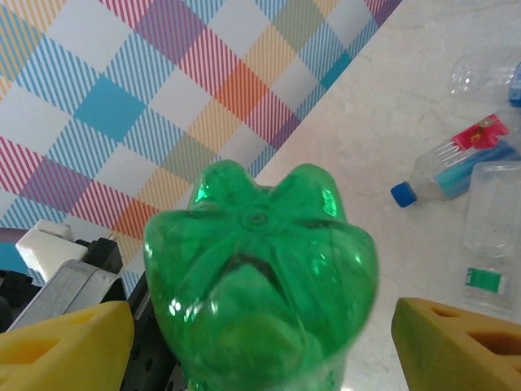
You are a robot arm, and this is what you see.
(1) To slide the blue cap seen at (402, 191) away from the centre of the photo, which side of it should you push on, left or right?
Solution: Left
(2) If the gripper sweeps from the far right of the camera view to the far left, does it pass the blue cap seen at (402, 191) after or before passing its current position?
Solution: Before
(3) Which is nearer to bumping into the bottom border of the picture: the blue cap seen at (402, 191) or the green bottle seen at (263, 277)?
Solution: The green bottle
